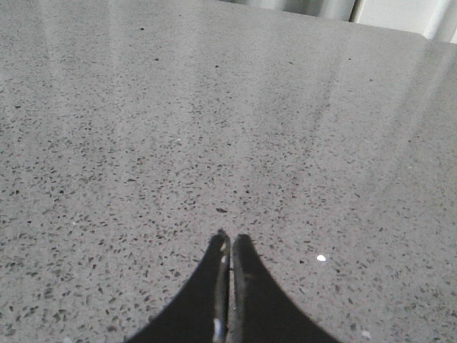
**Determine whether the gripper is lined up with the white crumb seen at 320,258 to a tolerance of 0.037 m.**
no

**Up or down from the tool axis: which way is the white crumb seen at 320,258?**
down

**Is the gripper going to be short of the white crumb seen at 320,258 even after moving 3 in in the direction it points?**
no

